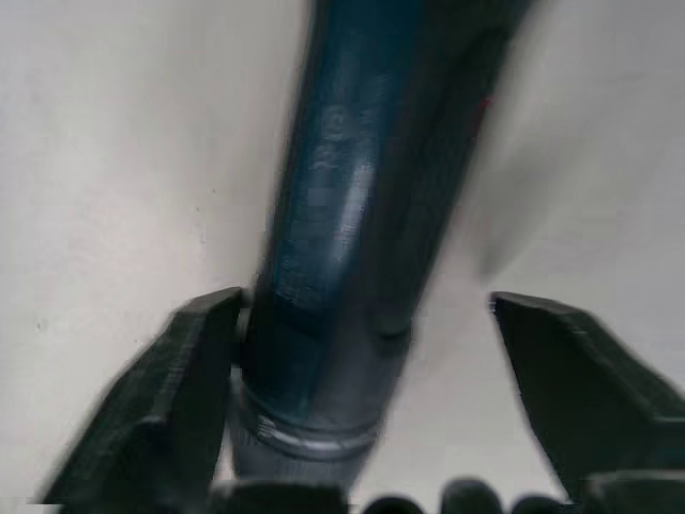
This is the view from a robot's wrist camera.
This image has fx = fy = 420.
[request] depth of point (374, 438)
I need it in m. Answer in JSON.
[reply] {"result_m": 0.091}
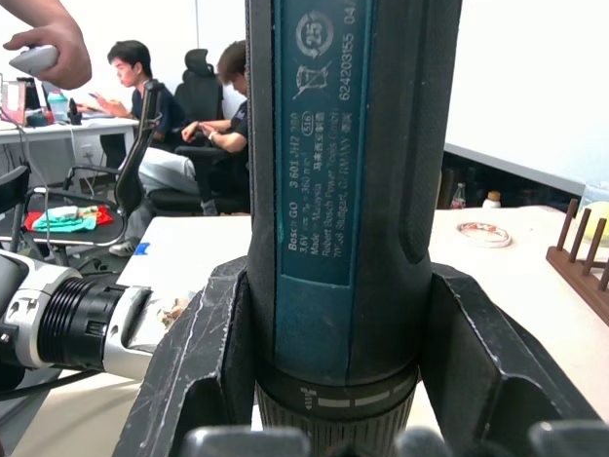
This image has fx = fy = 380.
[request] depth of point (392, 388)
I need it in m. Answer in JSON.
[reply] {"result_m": 0.076}
